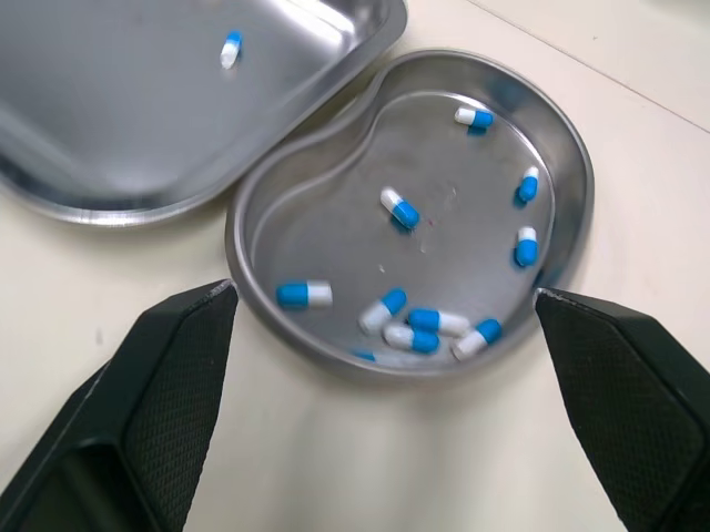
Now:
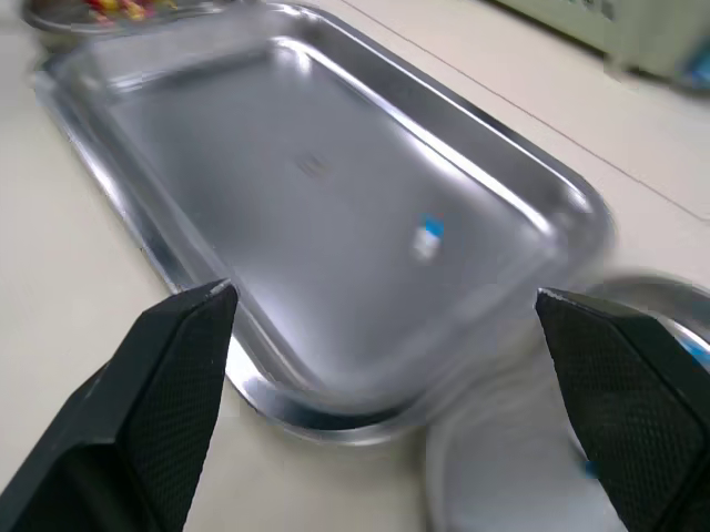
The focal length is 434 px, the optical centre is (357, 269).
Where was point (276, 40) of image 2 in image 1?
out of view
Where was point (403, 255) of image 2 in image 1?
[207, 74]
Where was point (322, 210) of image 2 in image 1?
[107, 39]
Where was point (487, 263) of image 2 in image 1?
[297, 71]
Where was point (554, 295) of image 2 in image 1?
on the gripper
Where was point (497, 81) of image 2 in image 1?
out of view
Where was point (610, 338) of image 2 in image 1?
on the gripper
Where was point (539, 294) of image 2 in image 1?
on the gripper
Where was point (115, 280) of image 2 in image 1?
out of view
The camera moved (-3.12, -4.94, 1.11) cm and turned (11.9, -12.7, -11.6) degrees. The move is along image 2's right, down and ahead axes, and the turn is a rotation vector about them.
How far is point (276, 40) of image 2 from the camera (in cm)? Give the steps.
In image 1: out of view, so can't triangulate
Estimated depth ≈ 33.6 cm
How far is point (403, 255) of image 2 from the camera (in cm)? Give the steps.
In image 1: (207, 74)
Lens distortion: small
With the camera's turn undone = (207, 74) rotated by (-11.9, 12.7, 11.6) degrees = (343, 166)
Parallax in y = 166 − 255 = -89 px
Pixels from centre = 166 − 269 = -103 px
Depth = (focal length × move down − pixels from centre × move ahead) / parallax = (434 × (-4.94) − (-103) × 1.11) / (-89) = (-2143.96 − (-114.33)) / (-89) = -2029.63 / (-89) = 22.8 cm
